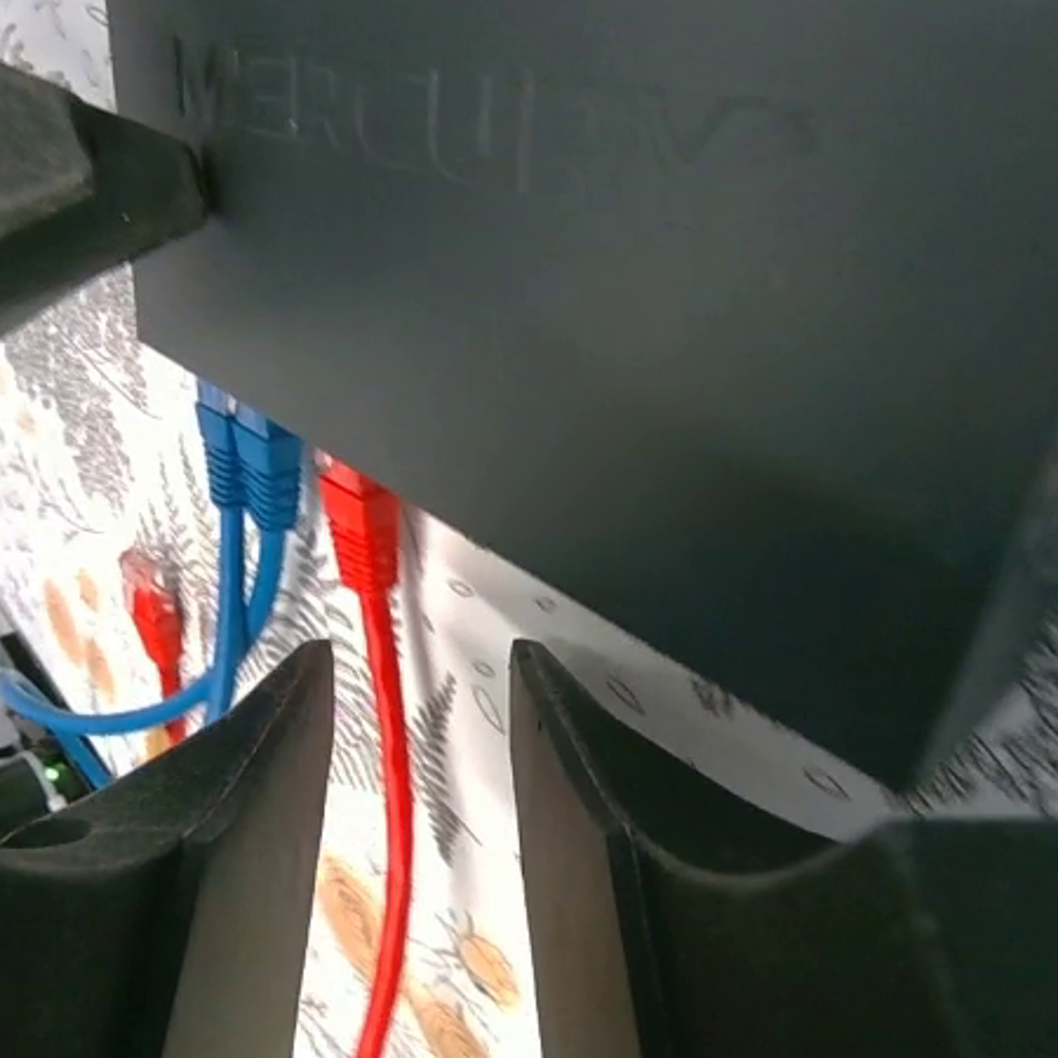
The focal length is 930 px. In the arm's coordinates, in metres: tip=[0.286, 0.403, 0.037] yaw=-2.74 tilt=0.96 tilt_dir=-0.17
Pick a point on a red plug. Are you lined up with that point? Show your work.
Red plug: pixel (358, 523)
Spot straight below the gripper: (506, 624)
Offset right in the picture ≈ -0.023 m
Offset up in the picture ≈ 0.016 m
Picture right, in the arm's axes = (cos(yaw), sin(yaw)) = (cos(-2.74), sin(-2.74)) = (-0.920, -0.391)
Picture up, in the arm's axes = (-sin(yaw), cos(yaw)) = (0.391, -0.920)
Move = offset right × picture right + offset up × picture up = -0.023 × (-0.920, -0.391) + 0.016 × (0.391, -0.920) = (0.027, -0.006) m
Goal = tip + move = (0.286, 0.403) + (0.027, -0.006) = (0.313, 0.397) m
Distance to move = √(0.027² + (-0.006)²) = 0.028 m
Lined up (within 0.02 m)? 0.028 ≥ 0.02, so no
